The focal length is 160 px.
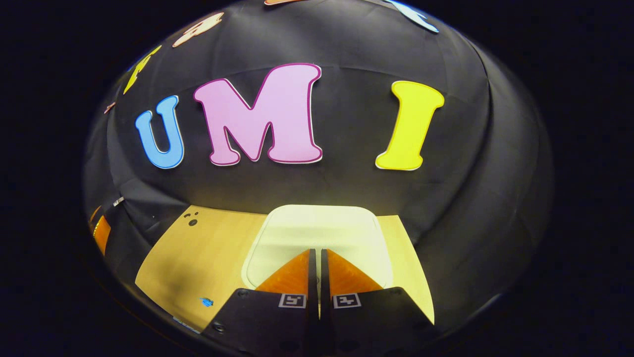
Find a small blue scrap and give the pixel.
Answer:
(205, 301)

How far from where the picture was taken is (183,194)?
57.1 cm

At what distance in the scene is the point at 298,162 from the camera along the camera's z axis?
0.434m

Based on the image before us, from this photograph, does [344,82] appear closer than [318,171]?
Yes

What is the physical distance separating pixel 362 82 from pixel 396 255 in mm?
591

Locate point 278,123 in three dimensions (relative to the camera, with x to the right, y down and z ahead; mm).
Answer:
(-98, -167, 354)

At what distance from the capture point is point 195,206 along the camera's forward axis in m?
0.704

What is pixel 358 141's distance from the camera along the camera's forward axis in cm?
38.6

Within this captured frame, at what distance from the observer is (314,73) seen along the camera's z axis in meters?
0.270

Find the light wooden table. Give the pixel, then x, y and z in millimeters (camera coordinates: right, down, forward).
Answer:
(197, 258), at (-456, 321, 403)

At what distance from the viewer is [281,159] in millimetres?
429

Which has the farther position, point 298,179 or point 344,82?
point 298,179

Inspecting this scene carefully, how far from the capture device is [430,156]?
1.301 ft

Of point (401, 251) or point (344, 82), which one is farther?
point (401, 251)

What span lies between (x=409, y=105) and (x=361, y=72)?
14.6 cm

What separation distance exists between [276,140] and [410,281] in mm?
615

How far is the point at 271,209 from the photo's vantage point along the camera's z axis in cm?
62.6

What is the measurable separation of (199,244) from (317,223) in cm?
56.4

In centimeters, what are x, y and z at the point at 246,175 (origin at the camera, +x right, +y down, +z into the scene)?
(-23.3, -3.0, 47.7)
